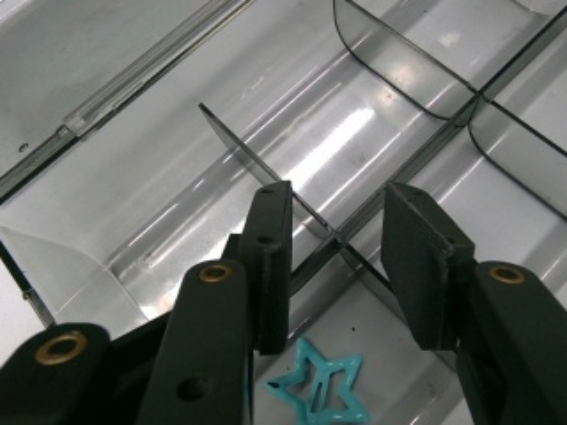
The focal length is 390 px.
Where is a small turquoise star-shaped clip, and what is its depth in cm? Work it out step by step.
Position in the image: (307, 408)
Edge pixels: (266, 385), (354, 378)
Size in pixels = sqrt((354 - 266)**2 + (385 - 378)**2) = 88 px
True size ~ 2.6 cm
Distance from the camera = focal length * true size / size in pixels = 390 * 2.6 / 88 = 11.5 cm
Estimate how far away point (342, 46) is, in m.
0.15
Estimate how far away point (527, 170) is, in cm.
12.4
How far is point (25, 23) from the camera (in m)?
0.17
